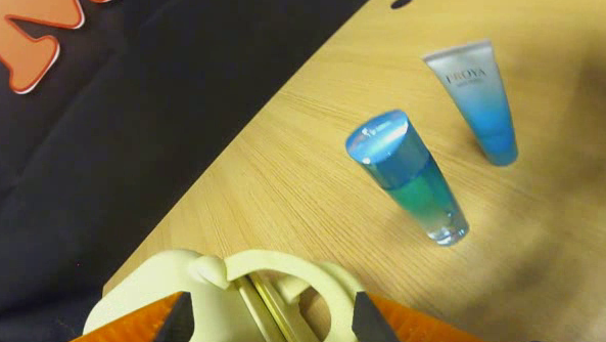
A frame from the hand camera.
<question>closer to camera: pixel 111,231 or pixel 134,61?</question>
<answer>Going with pixel 134,61.</answer>
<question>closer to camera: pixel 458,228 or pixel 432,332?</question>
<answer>Going with pixel 432,332.</answer>
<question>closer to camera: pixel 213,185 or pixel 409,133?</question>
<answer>Going with pixel 409,133.</answer>
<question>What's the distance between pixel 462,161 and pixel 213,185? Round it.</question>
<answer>45 centimeters or so.</answer>
